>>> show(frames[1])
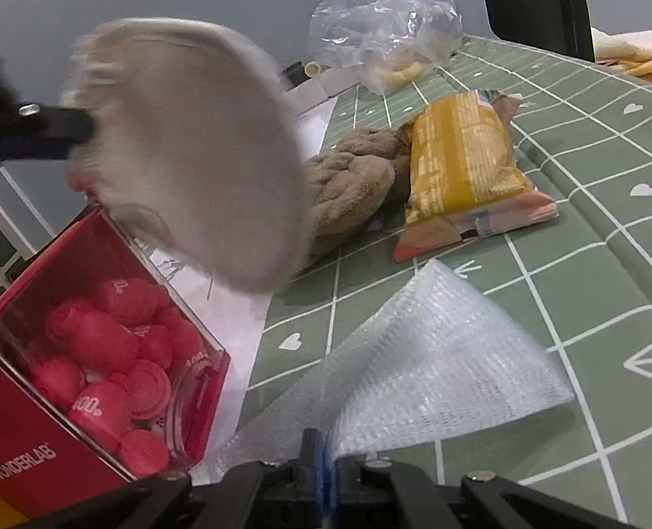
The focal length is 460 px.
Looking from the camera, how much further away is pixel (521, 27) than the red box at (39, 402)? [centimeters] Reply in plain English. Estimated 48.1 centimetres.
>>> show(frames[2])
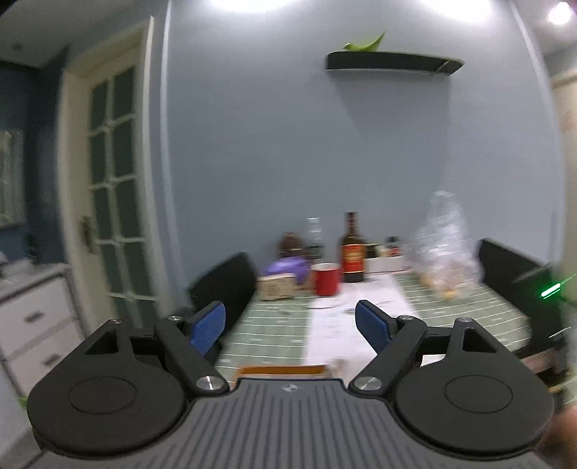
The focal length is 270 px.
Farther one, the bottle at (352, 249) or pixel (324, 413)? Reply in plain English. The farther one is the bottle at (352, 249).
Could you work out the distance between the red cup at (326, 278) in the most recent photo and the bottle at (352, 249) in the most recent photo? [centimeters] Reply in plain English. My estimate is 16.1 centimetres.
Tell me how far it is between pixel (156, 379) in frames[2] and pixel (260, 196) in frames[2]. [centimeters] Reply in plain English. ~106.2 centimetres
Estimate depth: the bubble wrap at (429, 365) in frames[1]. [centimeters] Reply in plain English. Close to 13.1 centimetres.
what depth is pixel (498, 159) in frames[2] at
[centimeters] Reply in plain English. It's roughly 93.0 centimetres from the lens.
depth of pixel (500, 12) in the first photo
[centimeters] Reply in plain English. Estimated at 71.5 centimetres.
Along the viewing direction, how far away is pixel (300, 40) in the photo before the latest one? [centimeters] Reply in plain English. I'd say 99.7 centimetres.
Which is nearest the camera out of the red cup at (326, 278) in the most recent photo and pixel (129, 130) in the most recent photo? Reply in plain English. Closer: the red cup at (326, 278) in the most recent photo
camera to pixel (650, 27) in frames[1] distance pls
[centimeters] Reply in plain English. About 87.3 centimetres.
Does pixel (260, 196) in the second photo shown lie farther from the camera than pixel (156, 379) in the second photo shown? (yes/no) yes
